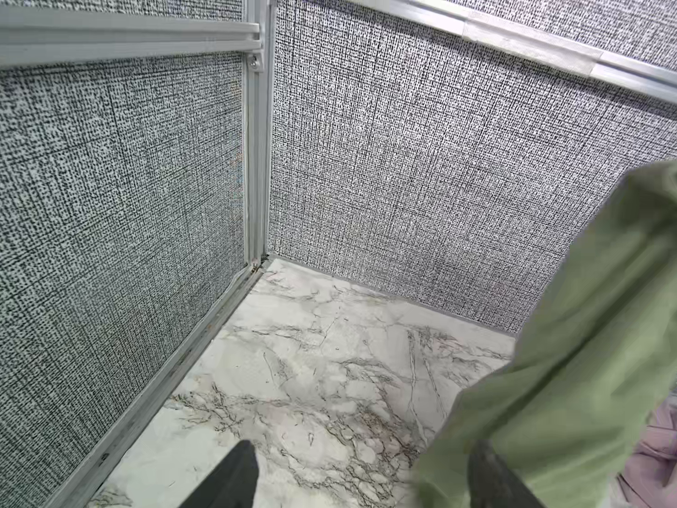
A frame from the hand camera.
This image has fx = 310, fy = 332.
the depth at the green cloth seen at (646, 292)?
About 6.7 inches.
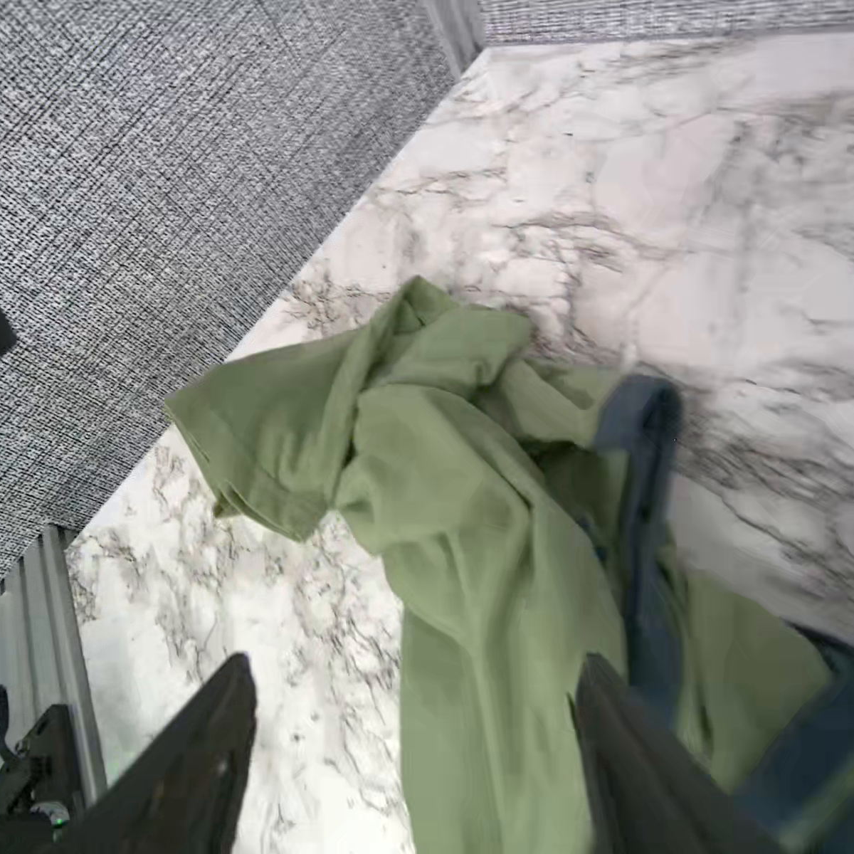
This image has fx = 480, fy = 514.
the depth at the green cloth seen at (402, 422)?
About 10.6 inches.
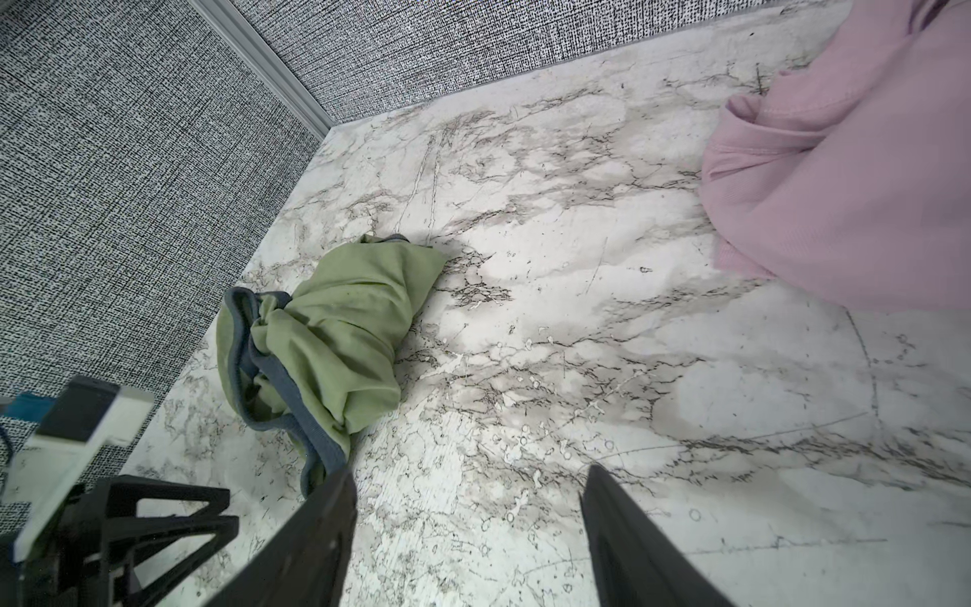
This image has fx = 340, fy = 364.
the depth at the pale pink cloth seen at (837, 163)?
About 6.8 inches.
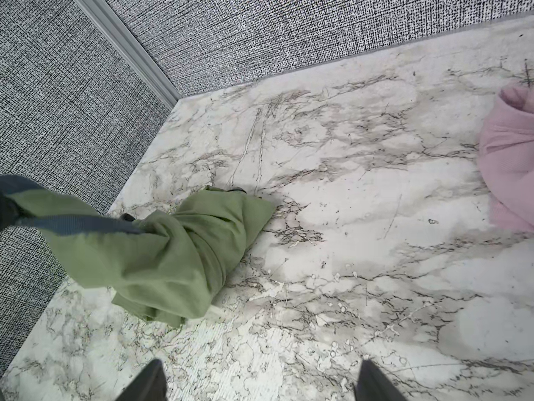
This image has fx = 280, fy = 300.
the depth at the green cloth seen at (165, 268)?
About 11.4 inches.
